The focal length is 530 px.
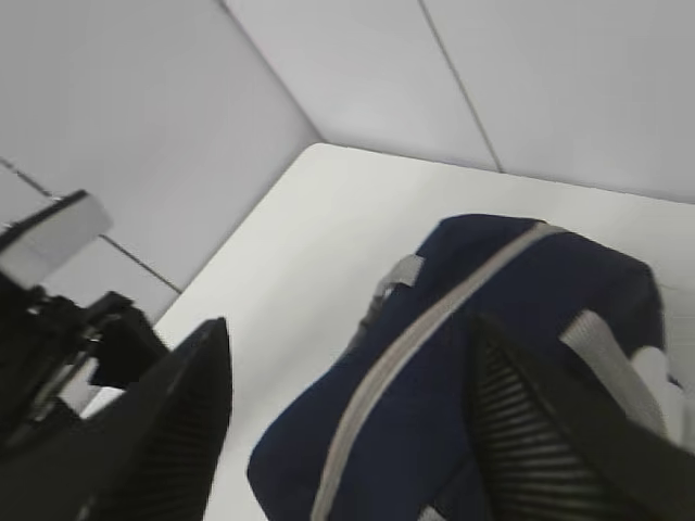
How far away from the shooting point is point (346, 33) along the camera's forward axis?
0.625 meters

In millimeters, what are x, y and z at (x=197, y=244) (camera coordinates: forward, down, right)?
(882, 7, -253)

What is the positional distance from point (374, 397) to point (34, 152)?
2.128 ft

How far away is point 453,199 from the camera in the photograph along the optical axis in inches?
26.47

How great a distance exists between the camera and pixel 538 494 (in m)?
0.079

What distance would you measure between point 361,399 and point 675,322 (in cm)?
30.0

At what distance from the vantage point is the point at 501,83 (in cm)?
50.9

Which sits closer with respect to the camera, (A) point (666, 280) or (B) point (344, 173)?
(A) point (666, 280)

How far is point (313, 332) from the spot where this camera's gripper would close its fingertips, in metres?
0.557

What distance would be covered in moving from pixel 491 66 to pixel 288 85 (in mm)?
454

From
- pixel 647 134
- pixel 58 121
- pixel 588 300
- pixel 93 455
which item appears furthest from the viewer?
pixel 58 121

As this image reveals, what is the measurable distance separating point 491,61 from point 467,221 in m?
0.237

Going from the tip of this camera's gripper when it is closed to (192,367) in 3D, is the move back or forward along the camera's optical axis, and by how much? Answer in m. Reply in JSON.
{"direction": "back", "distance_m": 0.028}

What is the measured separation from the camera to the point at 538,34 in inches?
16.98

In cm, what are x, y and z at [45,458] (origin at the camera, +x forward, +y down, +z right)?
(6.8, 2.8, -3.9)

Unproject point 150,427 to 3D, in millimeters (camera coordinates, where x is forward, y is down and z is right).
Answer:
(75, 26, -28)

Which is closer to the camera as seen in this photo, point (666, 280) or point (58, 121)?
point (666, 280)

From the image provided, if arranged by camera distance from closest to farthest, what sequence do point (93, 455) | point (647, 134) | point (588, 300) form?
point (93, 455)
point (588, 300)
point (647, 134)

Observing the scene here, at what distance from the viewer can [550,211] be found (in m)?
0.575

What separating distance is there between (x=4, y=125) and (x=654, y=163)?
740 mm

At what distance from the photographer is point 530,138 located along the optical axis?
0.548 meters

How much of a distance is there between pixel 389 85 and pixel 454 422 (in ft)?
1.628

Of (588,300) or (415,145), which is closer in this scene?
(588,300)

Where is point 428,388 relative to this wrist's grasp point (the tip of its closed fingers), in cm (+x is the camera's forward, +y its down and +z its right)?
(13.1, 4.4, 3.8)

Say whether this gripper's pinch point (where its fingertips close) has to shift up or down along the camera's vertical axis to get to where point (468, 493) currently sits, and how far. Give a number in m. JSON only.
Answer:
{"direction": "down", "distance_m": 0.080}

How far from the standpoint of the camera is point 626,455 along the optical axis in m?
0.068

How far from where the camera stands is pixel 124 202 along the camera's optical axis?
2.607 ft
